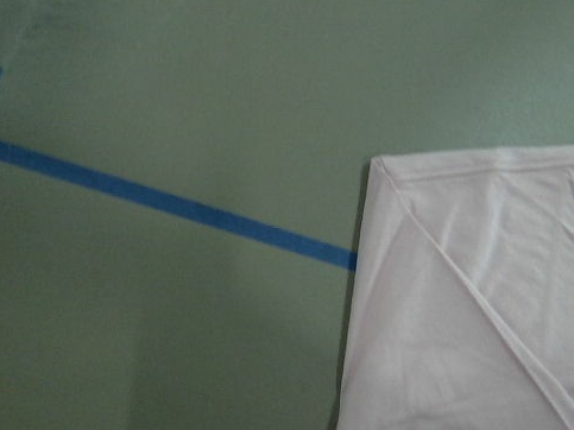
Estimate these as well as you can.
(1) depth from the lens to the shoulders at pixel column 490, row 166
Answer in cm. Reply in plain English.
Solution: The shoulders at pixel column 490, row 166 is at a depth of 31.3 centimeters.
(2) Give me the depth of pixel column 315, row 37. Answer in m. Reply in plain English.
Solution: Pixel column 315, row 37 appears at a camera distance of 0.325 meters.
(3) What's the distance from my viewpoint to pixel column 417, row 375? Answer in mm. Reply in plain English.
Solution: From the viewpoint of this photo, pixel column 417, row 375 is 273 millimeters away.
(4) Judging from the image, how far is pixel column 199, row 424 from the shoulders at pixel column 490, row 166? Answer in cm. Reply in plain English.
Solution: Pixel column 199, row 424 and the shoulders at pixel column 490, row 166 sit about 20.8 centimeters from each other.
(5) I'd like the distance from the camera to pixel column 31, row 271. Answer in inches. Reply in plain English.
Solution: From where the picture was taken, pixel column 31, row 271 is about 10.6 inches away.
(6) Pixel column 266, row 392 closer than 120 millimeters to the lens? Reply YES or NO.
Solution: NO
